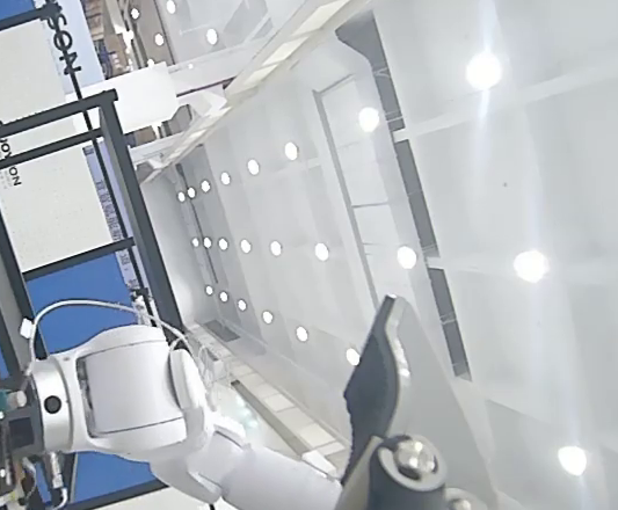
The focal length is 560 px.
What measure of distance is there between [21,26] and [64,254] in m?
1.332

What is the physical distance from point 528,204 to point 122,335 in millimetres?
5446

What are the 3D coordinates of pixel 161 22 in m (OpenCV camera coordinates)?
(-1.656, -2.769, 6.484)

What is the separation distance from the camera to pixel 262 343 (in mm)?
7543

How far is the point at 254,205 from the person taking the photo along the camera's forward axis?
7.393m

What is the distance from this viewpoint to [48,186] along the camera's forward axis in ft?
9.720

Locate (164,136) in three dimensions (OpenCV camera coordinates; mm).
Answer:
(-1727, -1496, 6838)

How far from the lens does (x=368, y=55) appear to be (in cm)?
634.4

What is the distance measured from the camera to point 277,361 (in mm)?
7512

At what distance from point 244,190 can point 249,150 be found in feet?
1.689

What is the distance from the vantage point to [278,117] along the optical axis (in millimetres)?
7010

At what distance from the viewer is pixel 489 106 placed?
5599 mm

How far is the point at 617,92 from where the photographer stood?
4.963 meters

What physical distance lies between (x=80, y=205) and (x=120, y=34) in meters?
4.035

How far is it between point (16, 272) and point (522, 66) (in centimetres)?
504.1

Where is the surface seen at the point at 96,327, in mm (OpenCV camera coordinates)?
(-1187, 420, 3063)

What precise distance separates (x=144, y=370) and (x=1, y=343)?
2.326 feet

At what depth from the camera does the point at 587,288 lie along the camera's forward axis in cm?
531.6
